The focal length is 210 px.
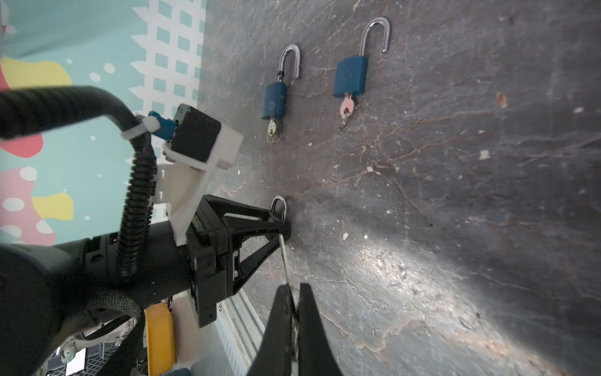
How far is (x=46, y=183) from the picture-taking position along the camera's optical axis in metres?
0.512

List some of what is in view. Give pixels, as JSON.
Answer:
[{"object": "key", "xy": [283, 257]}]

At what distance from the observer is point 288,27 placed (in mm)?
247

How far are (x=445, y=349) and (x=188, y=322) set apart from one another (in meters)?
0.641

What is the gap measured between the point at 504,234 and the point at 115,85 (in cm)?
75.9

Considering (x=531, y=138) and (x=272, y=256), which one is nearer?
(x=531, y=138)

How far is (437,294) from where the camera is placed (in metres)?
0.120

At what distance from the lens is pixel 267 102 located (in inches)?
9.93

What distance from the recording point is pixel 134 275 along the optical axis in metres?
0.146

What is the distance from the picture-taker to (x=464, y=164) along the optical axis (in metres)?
0.113

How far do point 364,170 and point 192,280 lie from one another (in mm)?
156

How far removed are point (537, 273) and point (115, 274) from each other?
231 millimetres

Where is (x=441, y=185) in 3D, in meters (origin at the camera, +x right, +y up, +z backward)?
(0.084, -0.003, -0.121)

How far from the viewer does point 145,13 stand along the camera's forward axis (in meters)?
0.541

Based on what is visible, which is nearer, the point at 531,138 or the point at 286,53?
the point at 531,138

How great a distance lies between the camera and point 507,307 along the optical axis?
9.8 centimetres

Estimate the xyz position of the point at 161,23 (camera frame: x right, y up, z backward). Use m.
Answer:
(-0.361, 0.394, -0.563)

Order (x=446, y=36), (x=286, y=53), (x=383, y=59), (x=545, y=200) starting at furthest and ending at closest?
1. (x=286, y=53)
2. (x=383, y=59)
3. (x=446, y=36)
4. (x=545, y=200)
